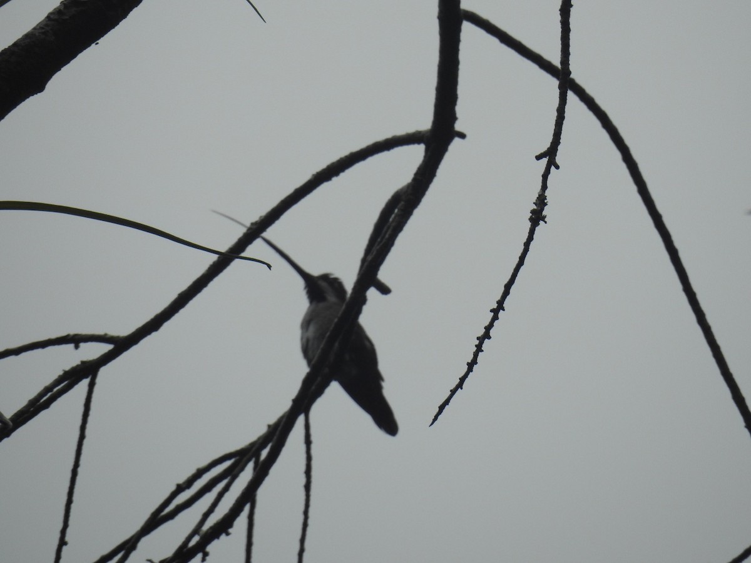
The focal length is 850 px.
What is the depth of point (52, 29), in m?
0.14
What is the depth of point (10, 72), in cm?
13.7
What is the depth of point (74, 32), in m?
0.14
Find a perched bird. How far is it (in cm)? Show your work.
Location: (354, 353)
Edges: (266, 238), (393, 435)
Size in the image = √((393 − 266)² + (435 − 238)²) = 234 px
Physical size ≈ 11.2 cm
Distance = focal length × physical size / size in the image = 850 × 11.2 / 234 = 40.7 cm
